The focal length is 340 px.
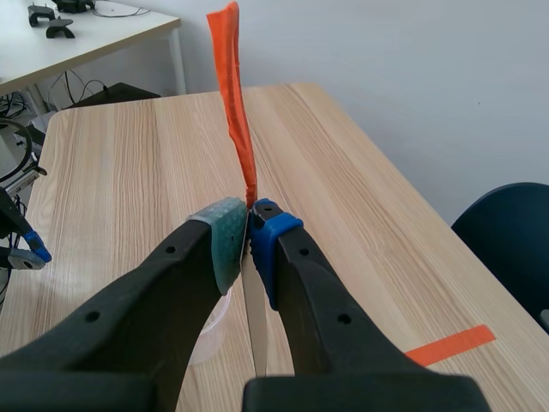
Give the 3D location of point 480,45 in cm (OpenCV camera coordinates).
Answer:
(45.8, -36.3, 75.5)

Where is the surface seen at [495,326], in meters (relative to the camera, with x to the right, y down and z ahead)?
(0.255, 0.145, 0.392)

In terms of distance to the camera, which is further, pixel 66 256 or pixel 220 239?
pixel 66 256

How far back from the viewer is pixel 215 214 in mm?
107

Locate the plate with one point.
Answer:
[256, 335]

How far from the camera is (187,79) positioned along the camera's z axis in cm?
132.2

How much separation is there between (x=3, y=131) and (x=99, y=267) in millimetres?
2023

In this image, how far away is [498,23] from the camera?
0.716 meters

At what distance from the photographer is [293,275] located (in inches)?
3.31

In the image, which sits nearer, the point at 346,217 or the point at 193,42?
the point at 346,217

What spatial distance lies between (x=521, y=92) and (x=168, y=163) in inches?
31.56

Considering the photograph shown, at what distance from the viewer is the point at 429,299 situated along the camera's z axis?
0.417 meters

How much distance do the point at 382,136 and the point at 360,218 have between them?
59.6cm

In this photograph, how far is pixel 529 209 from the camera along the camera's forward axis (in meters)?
0.469

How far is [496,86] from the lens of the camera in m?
0.789

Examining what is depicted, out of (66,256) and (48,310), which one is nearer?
(48,310)

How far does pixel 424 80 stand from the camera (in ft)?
2.840

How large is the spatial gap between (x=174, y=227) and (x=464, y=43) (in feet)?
2.510
